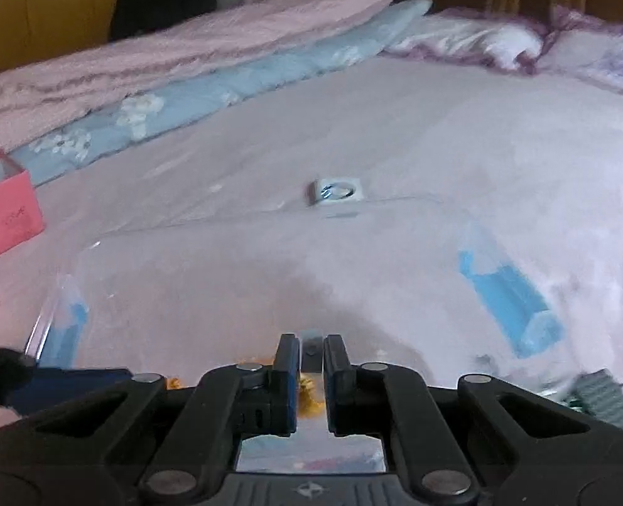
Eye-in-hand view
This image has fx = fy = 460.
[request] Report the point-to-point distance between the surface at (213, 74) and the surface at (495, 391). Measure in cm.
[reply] Looks like 107.5 centimeters.
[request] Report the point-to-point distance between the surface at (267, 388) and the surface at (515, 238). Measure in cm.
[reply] Looks like 51.4 centimeters.
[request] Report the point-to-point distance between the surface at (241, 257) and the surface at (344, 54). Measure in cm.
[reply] Looks like 102.3 centimeters.
